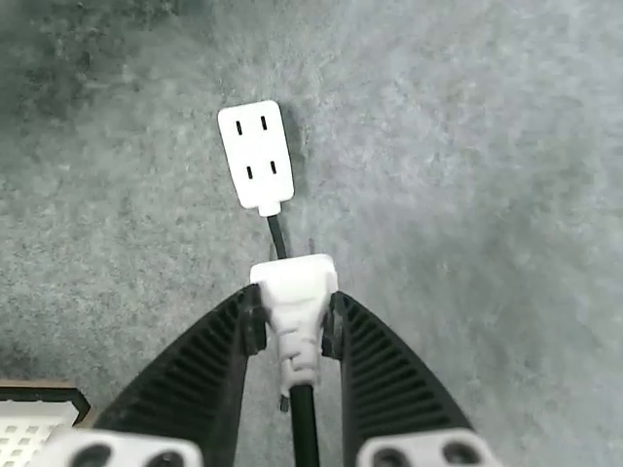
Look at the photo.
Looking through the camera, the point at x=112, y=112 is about 0.21 meters away.
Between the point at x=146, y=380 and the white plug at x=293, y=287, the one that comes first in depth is the point at x=146, y=380.
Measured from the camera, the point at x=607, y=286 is 0.28 meters away.
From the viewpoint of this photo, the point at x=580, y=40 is 0.24 meters away.
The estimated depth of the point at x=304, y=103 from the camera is 0.23 meters.
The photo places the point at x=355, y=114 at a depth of 0.23 meters.
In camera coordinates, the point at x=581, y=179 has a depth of 0.26 meters.
